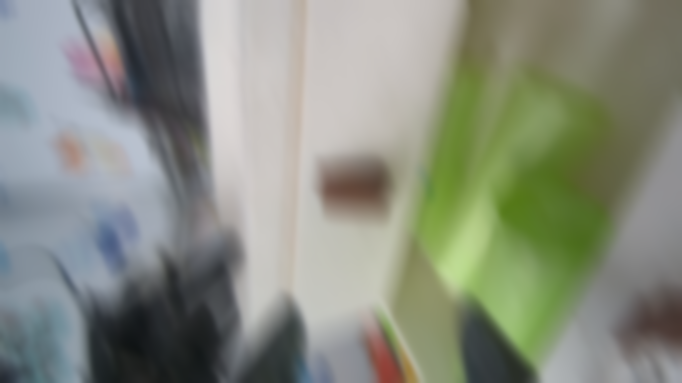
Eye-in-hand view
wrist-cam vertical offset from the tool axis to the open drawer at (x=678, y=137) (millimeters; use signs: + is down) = -59
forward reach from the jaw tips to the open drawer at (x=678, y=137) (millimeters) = 9
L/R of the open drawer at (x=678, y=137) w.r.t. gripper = right
